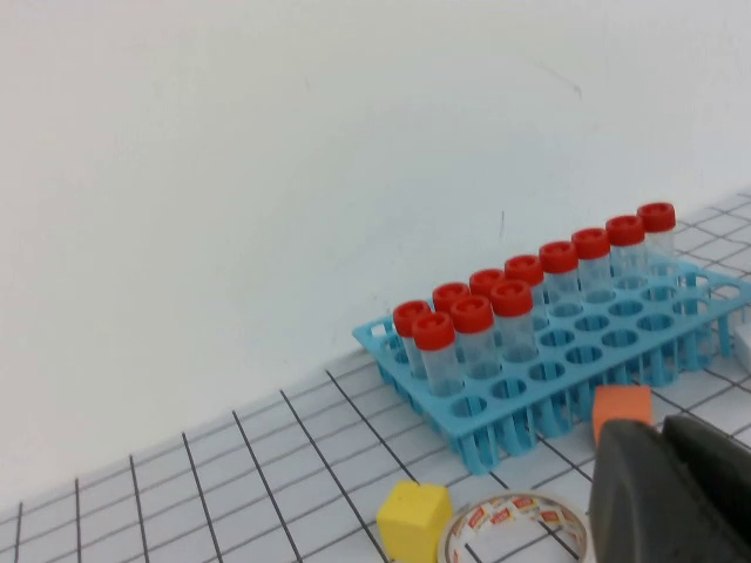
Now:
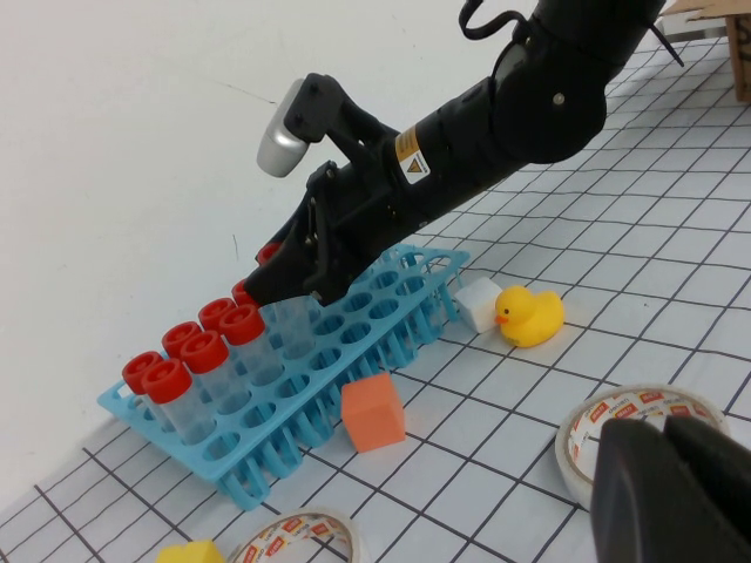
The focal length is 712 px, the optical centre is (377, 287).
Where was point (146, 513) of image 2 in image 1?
[377, 445]
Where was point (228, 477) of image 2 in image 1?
[467, 438]
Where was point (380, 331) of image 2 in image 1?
[647, 343]
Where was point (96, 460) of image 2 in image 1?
[337, 384]
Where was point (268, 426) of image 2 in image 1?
[517, 402]
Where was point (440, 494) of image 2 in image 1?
hidden
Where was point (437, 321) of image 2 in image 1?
[705, 351]
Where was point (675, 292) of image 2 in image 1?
out of view
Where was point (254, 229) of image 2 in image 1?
[524, 211]
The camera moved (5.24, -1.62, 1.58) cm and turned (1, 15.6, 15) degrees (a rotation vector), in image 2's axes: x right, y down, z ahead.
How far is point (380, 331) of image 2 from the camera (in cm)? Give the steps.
In image 1: (647, 343)
Lens distortion: small
With the camera's turn undone = (647, 343) rotated by (-1, -15.6, -15) degrees = (450, 308)
Shift in x = 450 - 380 = 70 px
Pixels from centre = 450 - 377 = 73 px
Depth = (focal length * move right - pixels from centre * move ahead) / shift = (712 * 5.24 - 73 * 1.58) / 70 = (3730.88 - 115.34) / 70 = 3615.54 / 70 = 51.7 cm
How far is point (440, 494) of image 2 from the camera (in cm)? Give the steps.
In image 1: hidden, so can't triangulate
Depth ≈ 43.4 cm
